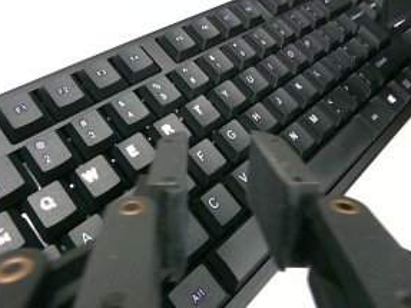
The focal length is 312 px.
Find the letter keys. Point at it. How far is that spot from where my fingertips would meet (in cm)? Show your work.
Where the fingertips would meet: pixel (219, 156), depth ≈ 11.4 cm
Letter keys: pixel (205, 118), depth ≈ 14.6 cm
Forward = object depth - fingertip depth = 14.6 - 11.4 = 3.2 cm
Right of the fingertips ≈ -0.4 cm
Down from the fingertips ≈ -1.6 cm
Straight-line distance = sqrt(forward^2 + right^2 + down^2) = sqrt(3.2^2 + (-0.4)^2 + (-1.6)^2) = 3.6 cm
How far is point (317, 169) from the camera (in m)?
0.15
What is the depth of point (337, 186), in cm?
15.4
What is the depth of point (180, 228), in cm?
7.6
